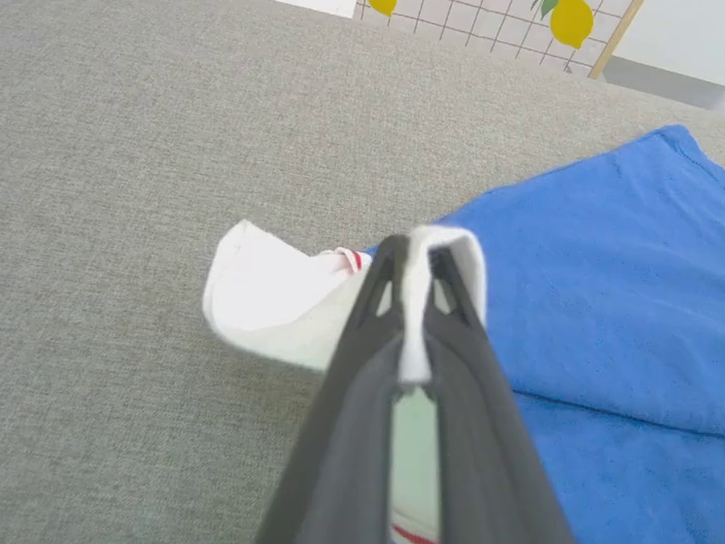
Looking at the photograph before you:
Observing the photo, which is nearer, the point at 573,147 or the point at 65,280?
the point at 65,280

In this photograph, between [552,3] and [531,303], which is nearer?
[531,303]

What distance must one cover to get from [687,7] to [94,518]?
125.0cm

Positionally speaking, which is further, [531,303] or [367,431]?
[531,303]

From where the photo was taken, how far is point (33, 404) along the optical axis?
7.21 inches

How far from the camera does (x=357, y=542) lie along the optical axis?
0.056 m

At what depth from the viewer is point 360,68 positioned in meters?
0.334

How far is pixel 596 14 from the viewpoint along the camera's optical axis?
0.814 metres

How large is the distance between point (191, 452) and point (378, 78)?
0.253 meters

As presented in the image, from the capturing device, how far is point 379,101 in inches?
12.26

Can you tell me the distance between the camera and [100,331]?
200 millimetres

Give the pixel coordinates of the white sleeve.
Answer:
(271,294)

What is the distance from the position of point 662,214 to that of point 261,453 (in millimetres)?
263

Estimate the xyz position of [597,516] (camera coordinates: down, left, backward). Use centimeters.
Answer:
(8.9, -8.6, -18.6)

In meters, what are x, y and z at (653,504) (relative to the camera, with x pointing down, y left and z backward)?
(0.090, -0.113, -0.195)

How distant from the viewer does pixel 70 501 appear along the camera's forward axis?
17.1 cm

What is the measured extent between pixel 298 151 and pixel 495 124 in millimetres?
139

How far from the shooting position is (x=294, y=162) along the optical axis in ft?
0.869
